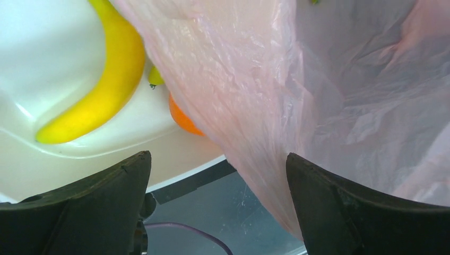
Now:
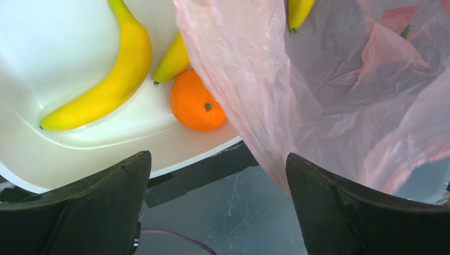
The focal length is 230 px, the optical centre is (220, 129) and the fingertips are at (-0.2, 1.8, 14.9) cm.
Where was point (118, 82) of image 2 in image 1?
[109, 91]
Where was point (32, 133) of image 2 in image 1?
[28, 148]
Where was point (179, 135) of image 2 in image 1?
[180, 138]
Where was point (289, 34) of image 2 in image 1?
[310, 6]
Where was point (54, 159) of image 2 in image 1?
[56, 170]
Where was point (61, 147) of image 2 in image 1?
[62, 158]
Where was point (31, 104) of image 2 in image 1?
[20, 119]
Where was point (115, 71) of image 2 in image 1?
[104, 79]
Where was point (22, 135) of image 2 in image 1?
[16, 153]
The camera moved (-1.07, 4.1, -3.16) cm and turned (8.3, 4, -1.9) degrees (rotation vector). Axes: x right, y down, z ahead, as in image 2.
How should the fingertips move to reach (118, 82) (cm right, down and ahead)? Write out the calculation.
In image 1: (109, 91)
Lens distortion: small
Corrected for the turn = (109, 91) rotated by (-8.3, -4, 1.9) degrees = (91, 120)
Disparity in y = 120 − 82 = 38 px
Pixels from centre = 120 − 129 = -9 px
Depth = (focal length × move down − pixels from centre × move ahead) ÷ disparity = (230 × 4.1 − (-9) × (-3.16)) ÷ 38 = (943 − 28.44) ÷ 38 = 914.56 ÷ 38 = 24.1 cm
Right of the camera ≈ -10.9 cm
Down from the camera ≈ -5.0 cm
Offset = (right, down, depth) − fingertips = (-10.9, -5.0, 24.1) − (-0.2, 1.8, 14.9) = (-10.7, -6.8, 9.2) cm
If I closed now, would that point be between the fingertips? no
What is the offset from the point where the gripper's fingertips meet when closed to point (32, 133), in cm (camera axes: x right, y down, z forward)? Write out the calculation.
In image 1: (28, 148)
Lens distortion: small
Corrected for the turn = (28, 148) rotated by (-8.3, -4, 1.9) degrees = (-7, 177)
Disparity in y = 177 − 133 = 44 px
Pixels from centre = 177 − 129 = 48 px
Depth = (focal length × move down − pixels from centre × move ahead) ÷ disparity = (230 × 4.1 − 48 × (-3.16)) ÷ 44 = (943 − (-151.68)) ÷ 44 = 1094.68 ÷ 44 = 24.9 cm
Right of the camera ≈ -20.8 cm
Down from the camera ≈ 0.4 cm
Offset = (right, down, depth) − fingertips = (-20.8, 0.4, 24.9) − (-0.2, 1.8, 14.9) = (-20.6, -1.4, 10.0) cm
If I closed now, would that point be between the fingertips? no
